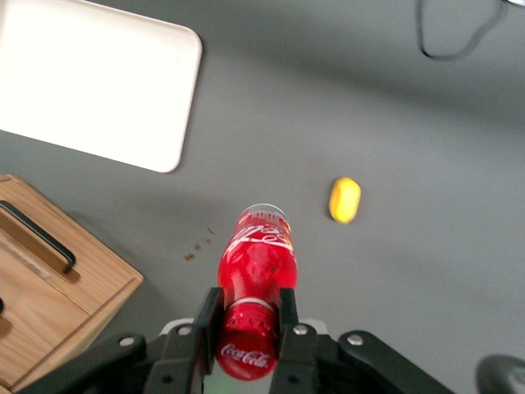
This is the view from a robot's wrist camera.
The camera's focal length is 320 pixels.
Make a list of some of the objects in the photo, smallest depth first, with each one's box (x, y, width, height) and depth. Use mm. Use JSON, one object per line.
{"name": "wooden drawer box", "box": [0, 176, 143, 216], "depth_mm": 508}
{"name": "yellow oval object", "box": [329, 177, 32, 47], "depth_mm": 568}
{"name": "white rectangular tray", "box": [0, 0, 202, 172], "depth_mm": 591}

